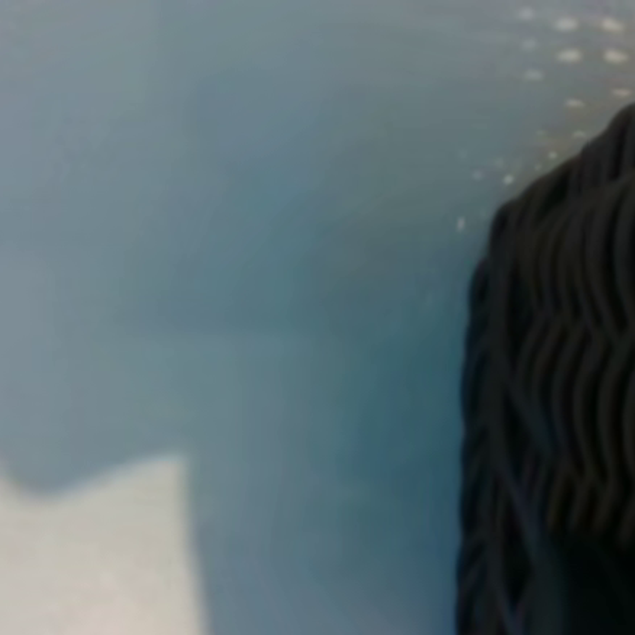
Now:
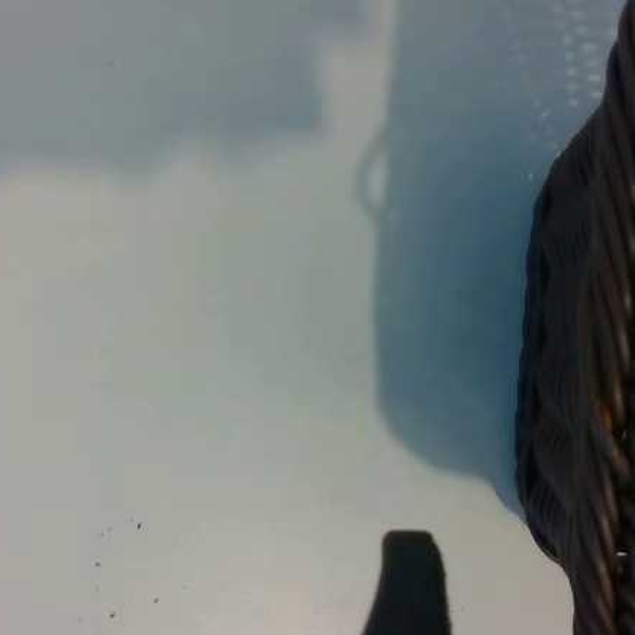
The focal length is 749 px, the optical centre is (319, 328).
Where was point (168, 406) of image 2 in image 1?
out of view
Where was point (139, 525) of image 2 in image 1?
out of view
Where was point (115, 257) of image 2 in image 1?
out of view
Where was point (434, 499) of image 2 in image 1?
out of view
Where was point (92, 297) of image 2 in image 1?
out of view
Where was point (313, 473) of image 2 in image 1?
out of view
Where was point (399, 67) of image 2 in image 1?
out of view
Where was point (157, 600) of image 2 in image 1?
out of view
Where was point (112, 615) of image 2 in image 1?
out of view
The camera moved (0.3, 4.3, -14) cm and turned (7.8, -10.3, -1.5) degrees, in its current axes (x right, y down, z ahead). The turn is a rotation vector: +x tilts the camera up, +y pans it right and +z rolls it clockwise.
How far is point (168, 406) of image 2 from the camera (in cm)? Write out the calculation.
Same point in image 1: out of view, so can't triangulate
Depth by eye ≈ 21.9 cm
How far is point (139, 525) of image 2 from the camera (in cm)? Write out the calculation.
Same point in image 1: out of view, so can't triangulate
Depth by eye ≈ 22.0 cm
